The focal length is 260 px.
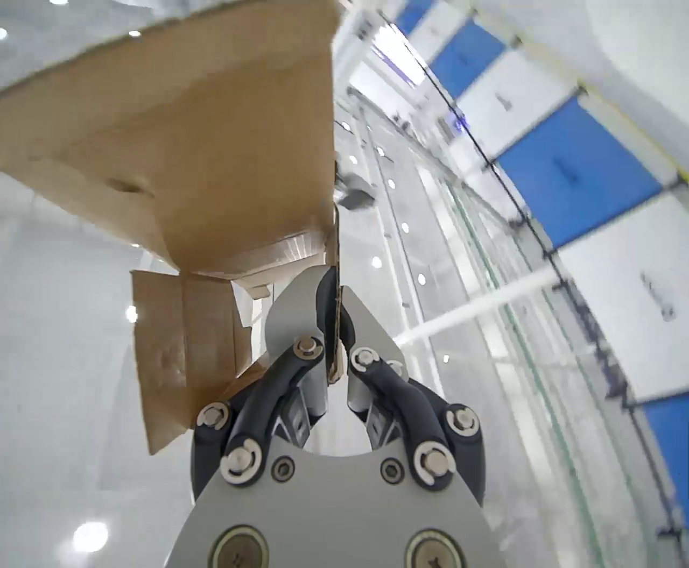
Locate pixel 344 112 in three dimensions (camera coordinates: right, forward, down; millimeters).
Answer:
(240, 6926, -4907)

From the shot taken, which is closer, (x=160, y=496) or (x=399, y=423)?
(x=399, y=423)

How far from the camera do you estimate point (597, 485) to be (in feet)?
12.063

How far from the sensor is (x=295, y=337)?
0.097m

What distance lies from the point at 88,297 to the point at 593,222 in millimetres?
7219

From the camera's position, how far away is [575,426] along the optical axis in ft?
13.773

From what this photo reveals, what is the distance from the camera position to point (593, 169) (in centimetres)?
222.3

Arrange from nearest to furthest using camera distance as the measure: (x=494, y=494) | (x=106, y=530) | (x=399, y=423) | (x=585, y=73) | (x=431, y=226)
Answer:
(x=399, y=423) → (x=585, y=73) → (x=106, y=530) → (x=494, y=494) → (x=431, y=226)

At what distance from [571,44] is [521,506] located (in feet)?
21.661

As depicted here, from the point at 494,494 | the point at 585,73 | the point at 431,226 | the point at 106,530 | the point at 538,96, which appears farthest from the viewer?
the point at 431,226

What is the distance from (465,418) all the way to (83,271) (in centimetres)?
655.2

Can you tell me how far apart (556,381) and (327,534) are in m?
6.398

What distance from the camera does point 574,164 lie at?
93.50 inches

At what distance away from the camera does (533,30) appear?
2.426 meters

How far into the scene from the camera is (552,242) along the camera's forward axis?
243.7 cm

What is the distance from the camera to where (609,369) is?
3.874 metres

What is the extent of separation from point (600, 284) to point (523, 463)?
4.302 metres

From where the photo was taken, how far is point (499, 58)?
3.200m

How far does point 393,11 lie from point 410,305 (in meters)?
5.742

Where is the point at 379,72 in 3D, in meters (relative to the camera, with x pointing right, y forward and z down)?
(1.022, 5.798, -5.126)

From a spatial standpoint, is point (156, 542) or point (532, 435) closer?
point (156, 542)

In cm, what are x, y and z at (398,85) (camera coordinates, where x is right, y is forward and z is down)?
(149.8, 595.7, -493.8)
